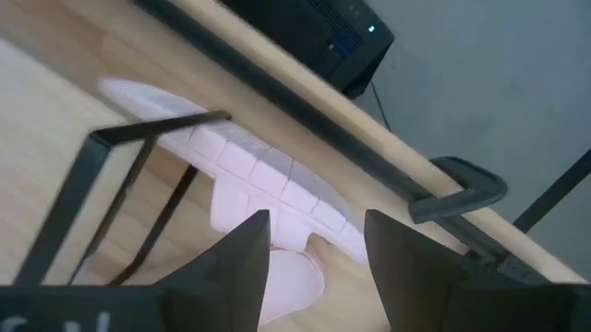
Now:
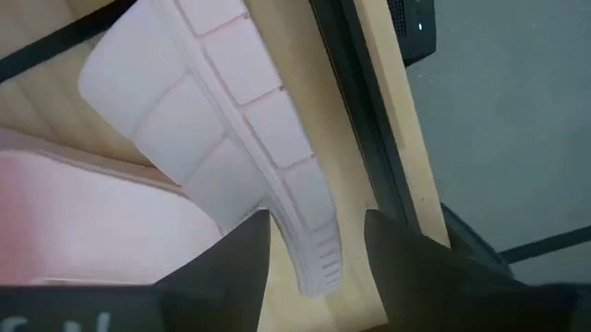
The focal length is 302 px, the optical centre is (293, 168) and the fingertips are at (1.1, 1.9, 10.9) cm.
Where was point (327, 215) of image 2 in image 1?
[342, 220]
